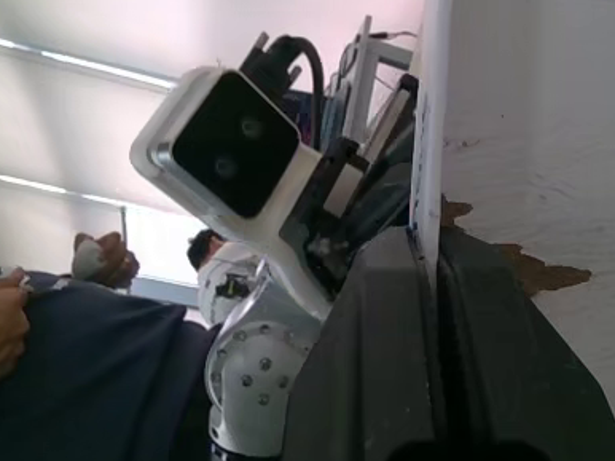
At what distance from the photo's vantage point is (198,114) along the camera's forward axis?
20.9 cm

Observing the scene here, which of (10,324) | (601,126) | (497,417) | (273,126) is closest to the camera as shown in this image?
(497,417)

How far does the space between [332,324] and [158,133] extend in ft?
0.486

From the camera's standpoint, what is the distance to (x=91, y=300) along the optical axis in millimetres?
1046

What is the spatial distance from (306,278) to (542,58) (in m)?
0.137

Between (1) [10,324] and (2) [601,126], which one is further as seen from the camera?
(1) [10,324]

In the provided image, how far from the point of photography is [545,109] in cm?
10.7

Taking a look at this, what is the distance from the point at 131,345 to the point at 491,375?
0.997 metres

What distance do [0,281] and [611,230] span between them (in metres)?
1.001

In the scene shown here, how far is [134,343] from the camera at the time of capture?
1009 mm

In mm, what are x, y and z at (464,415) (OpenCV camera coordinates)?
(16, 19, 64)

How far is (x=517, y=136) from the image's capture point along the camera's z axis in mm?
107

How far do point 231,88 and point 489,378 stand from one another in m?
0.169

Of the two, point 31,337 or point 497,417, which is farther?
point 31,337

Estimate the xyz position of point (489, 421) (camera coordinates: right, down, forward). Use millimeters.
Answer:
(18, 19, 61)

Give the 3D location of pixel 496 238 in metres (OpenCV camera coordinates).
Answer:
(0.033, 0.001, 0.107)

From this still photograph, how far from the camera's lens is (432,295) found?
0.078m

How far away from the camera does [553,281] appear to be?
4.20 inches

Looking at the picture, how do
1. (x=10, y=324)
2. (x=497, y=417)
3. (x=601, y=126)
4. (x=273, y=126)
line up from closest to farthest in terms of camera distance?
(x=497, y=417)
(x=601, y=126)
(x=273, y=126)
(x=10, y=324)

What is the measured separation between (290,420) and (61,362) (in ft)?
3.225

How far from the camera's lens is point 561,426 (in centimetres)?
6.1

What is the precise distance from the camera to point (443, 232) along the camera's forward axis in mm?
88
